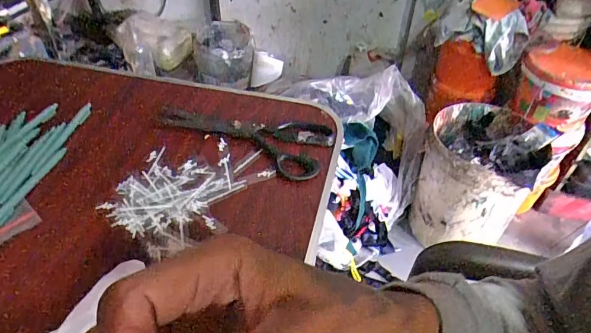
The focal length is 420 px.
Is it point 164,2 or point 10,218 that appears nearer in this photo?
point 10,218

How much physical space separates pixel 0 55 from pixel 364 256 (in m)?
1.24

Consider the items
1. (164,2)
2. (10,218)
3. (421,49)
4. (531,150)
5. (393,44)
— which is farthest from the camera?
(164,2)

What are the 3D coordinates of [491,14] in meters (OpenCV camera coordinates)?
(0.481, -0.373, 1.032)

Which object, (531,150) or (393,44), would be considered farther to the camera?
(393,44)

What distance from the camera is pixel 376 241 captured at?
1.22 m

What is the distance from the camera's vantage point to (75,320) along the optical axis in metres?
0.37

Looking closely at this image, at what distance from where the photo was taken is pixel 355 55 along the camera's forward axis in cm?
125.4

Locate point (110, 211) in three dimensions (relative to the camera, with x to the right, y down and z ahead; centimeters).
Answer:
(-20.9, 5.0, 47.4)

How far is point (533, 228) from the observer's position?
1268 mm

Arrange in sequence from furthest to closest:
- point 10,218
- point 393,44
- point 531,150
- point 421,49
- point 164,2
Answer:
1. point 164,2
2. point 393,44
3. point 421,49
4. point 531,150
5. point 10,218

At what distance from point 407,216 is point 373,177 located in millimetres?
174

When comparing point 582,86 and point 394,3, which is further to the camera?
point 394,3

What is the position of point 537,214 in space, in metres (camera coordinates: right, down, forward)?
(0.726, 0.143, 1.258)

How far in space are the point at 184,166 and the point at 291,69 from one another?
1.12m

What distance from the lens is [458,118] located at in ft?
3.66

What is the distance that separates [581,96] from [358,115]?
540 millimetres

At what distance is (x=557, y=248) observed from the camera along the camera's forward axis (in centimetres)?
127.5

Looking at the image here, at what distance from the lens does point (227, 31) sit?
1829mm

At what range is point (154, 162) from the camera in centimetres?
54.1

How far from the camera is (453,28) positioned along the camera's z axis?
3.579ft

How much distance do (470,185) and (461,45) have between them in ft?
1.23

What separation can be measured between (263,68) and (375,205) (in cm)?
66.8
